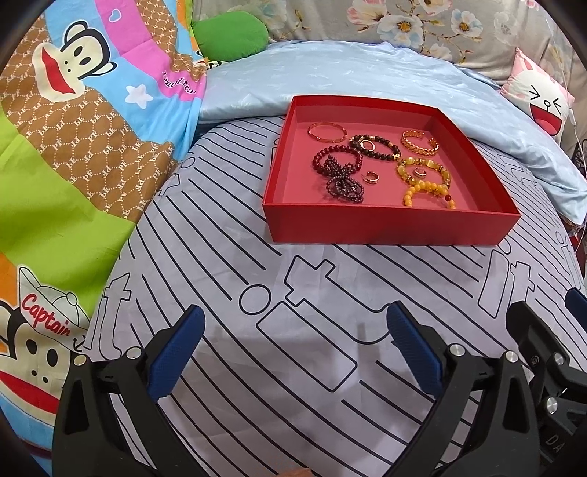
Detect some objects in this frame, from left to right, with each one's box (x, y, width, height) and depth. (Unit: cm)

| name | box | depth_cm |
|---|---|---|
| red box | [263, 95, 257, 151] | 15.8 |
| gold ring | [362, 171, 17, 13] | 24.0 |

